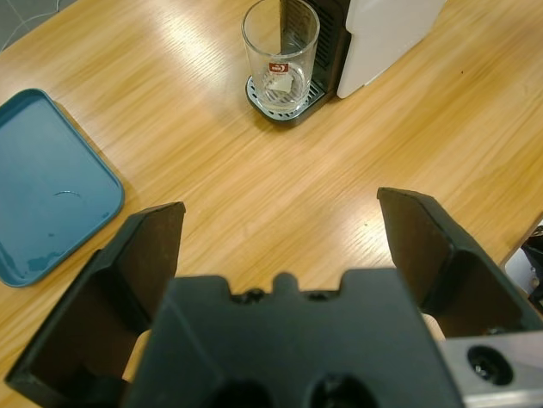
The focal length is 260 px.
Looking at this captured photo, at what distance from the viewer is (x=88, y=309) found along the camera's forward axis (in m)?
0.067

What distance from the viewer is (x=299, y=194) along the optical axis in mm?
310

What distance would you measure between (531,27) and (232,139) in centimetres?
49.6

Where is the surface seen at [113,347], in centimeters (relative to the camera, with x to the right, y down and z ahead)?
(-4.7, 4.3, 7.4)

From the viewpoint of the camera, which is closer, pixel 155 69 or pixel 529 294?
pixel 529 294

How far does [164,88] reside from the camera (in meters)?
0.362

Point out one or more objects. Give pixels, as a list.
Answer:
- glass (280, 52)

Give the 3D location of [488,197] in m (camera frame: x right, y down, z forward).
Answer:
(0.263, -0.008, 0.301)

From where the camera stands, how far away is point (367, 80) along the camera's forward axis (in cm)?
34.6

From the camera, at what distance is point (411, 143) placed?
326 mm

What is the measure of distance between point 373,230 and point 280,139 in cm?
16.2

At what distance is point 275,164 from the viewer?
323 mm

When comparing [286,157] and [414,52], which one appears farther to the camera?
[414,52]

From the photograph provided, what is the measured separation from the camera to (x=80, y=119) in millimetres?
351

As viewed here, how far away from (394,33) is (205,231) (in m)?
0.311

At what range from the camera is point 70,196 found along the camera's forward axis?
316 mm

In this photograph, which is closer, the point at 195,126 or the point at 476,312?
the point at 476,312

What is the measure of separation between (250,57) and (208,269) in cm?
22.3
